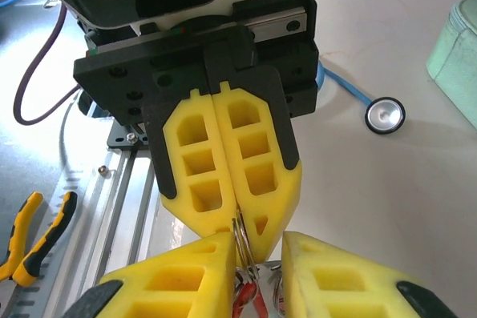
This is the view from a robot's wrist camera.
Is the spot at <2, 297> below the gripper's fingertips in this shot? yes
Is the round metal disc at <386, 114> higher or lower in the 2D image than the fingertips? higher
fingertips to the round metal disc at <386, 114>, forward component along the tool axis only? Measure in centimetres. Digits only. 27.7
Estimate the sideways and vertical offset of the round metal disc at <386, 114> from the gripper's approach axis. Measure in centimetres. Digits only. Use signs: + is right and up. (15.2, -7.4)
